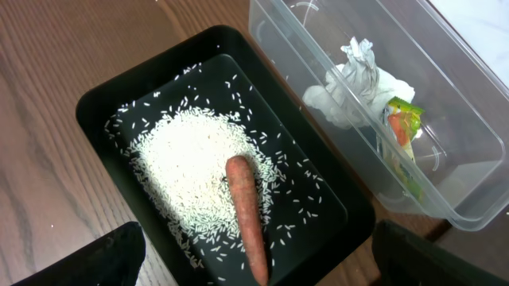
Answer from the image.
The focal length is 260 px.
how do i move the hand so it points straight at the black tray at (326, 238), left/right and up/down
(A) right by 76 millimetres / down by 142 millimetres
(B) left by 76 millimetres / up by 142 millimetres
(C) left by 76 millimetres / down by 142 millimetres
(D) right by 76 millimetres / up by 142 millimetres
A
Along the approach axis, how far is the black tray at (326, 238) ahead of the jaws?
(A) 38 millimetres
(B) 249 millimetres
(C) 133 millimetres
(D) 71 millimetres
C
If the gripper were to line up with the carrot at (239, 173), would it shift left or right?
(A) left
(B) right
A
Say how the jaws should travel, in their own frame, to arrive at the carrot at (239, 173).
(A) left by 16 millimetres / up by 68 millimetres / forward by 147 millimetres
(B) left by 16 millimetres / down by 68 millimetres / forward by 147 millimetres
B
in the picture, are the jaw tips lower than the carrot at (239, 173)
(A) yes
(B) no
A
